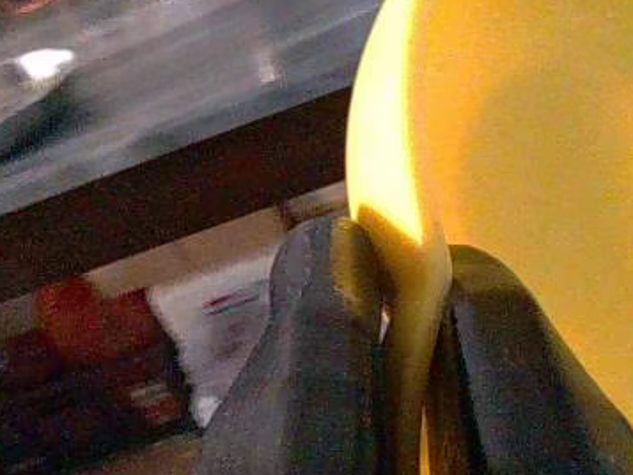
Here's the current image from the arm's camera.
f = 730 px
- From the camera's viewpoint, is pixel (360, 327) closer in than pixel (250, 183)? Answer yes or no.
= Yes.
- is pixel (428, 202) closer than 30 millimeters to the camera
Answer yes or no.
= No.
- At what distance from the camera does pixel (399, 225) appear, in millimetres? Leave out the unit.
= 84
